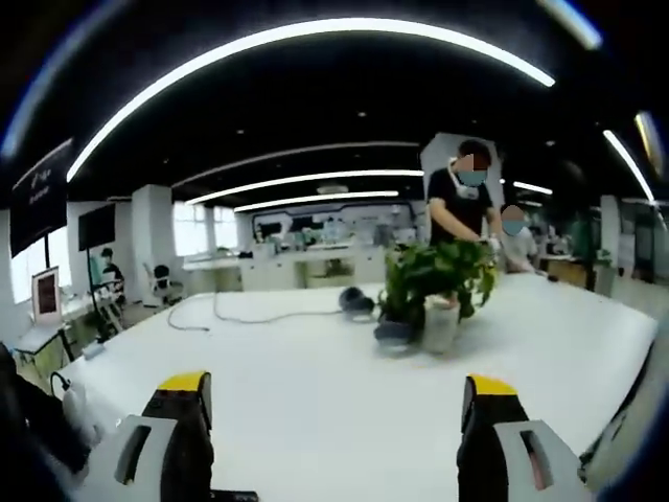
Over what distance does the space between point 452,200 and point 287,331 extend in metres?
1.20

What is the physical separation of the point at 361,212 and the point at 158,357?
4069mm

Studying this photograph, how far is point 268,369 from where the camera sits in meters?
0.48

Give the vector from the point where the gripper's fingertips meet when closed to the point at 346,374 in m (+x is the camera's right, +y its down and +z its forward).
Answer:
(0.012, 0.175, 0.321)

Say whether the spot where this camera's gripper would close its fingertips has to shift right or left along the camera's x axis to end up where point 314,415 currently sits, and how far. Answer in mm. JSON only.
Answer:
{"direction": "left", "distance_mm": 49}

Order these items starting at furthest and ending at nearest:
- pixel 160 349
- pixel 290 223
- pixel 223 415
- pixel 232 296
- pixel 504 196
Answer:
1. pixel 290 223
2. pixel 504 196
3. pixel 232 296
4. pixel 160 349
5. pixel 223 415

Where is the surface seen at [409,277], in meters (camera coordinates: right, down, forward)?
(0.184, 0.019, 0.532)

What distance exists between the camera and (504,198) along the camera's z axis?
90.31 inches

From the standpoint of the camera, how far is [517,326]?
0.50m

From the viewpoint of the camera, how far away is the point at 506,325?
529mm

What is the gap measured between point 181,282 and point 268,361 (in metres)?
3.08

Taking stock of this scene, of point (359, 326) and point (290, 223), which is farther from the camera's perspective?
point (290, 223)

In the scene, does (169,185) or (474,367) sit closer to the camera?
(474,367)

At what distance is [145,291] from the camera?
2.84 meters

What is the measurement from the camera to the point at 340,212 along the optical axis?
13.813 ft

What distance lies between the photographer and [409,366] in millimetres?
449

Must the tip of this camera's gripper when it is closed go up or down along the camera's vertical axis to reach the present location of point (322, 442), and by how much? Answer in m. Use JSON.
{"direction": "down", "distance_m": 0.210}

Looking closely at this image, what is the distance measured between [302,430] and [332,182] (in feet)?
14.08

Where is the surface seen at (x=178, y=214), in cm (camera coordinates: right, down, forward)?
(-325.4, -114.3, 362.7)

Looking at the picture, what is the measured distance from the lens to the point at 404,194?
4.07 metres

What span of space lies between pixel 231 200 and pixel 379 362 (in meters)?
4.72

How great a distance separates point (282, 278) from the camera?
2819mm

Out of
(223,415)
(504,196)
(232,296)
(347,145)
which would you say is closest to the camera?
(223,415)

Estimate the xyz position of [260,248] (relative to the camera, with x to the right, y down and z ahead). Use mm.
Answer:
(-1087, -315, 3076)

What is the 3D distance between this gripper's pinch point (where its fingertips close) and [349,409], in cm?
28.7

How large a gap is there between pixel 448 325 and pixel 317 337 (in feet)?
1.24

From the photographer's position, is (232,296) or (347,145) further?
(347,145)
